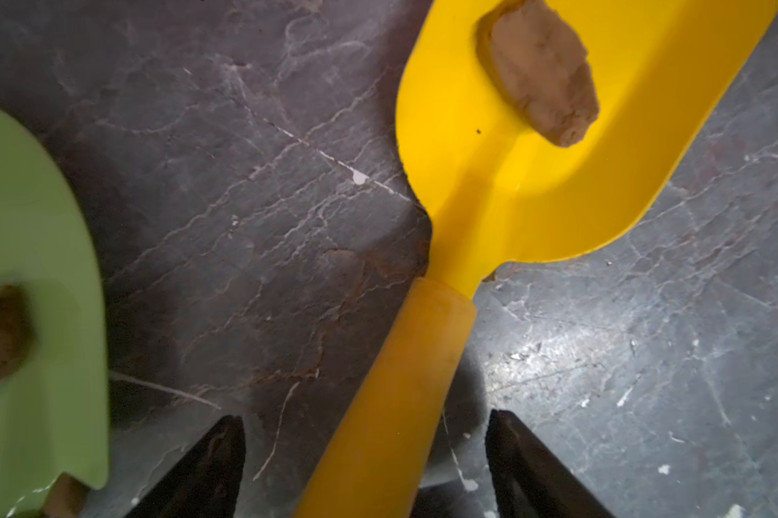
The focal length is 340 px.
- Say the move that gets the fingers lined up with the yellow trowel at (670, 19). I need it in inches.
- Jog 3.1 inches to the right and 3.8 inches up.
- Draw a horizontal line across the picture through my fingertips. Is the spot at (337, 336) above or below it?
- In the picture, the spot at (337, 336) is above the fingertips.
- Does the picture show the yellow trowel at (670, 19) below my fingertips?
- No.
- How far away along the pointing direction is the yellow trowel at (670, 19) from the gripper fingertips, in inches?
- 1.7 inches more.
